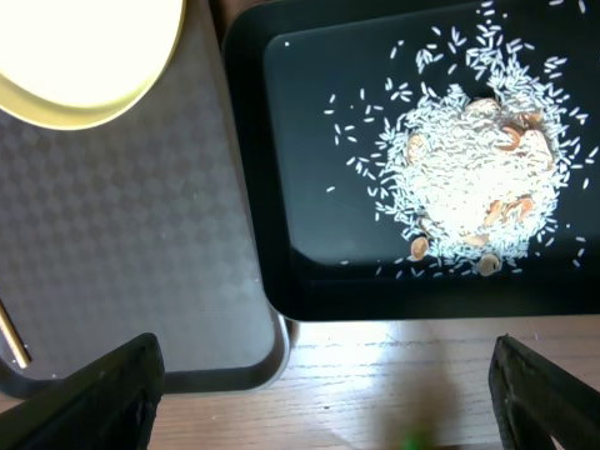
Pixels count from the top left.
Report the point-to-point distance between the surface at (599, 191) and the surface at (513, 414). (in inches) About 8.1 inches apart.
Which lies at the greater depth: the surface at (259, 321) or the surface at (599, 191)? The surface at (259, 321) is more distant.
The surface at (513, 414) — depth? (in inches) The camera is 3.5 inches from the surface at (513, 414).
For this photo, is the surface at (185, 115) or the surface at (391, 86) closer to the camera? The surface at (391, 86) is in front.
